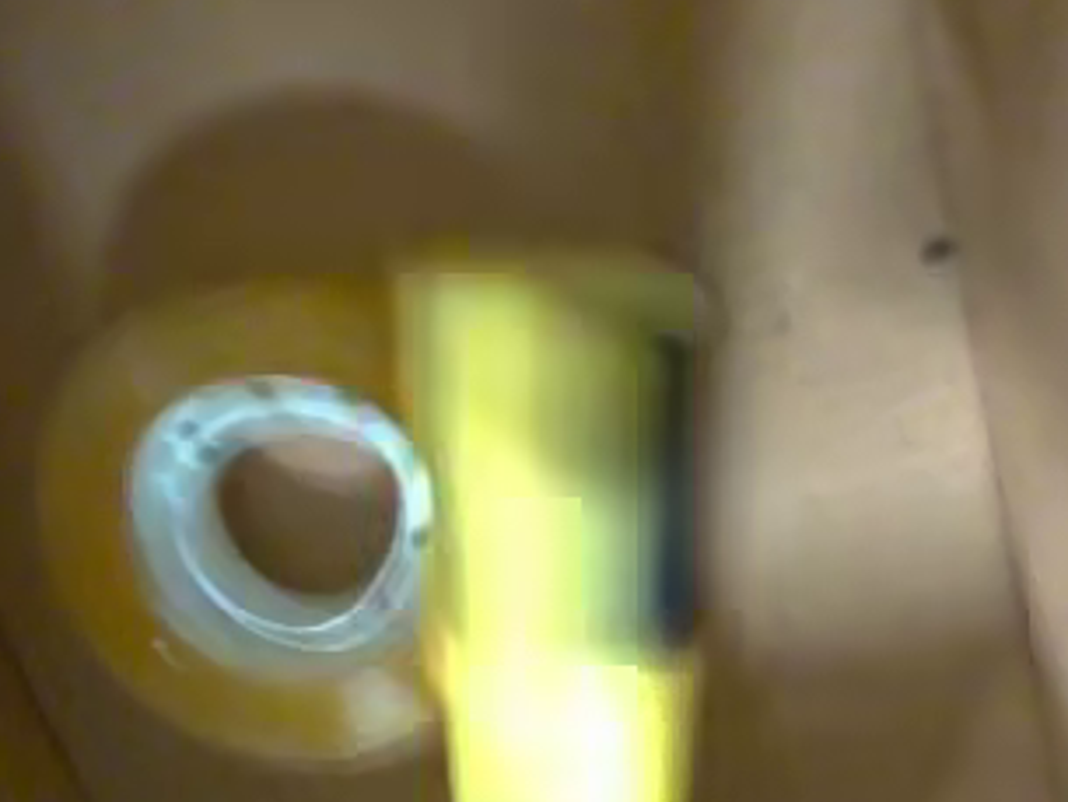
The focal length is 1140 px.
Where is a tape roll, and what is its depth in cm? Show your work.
Position in the image: (250, 369)
Edges: (236, 288), (236, 747)
Size in pixels = 747 - 288 = 459 px
Real size: about 5.4 cm
Depth = focal length * real size / size in pixels = 1140 * 5.4 / 459 = 13.4 cm
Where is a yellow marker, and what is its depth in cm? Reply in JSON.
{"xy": [548, 341], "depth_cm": 11.1}
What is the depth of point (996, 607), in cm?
14.5
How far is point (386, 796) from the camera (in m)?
0.16
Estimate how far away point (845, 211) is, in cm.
13.0
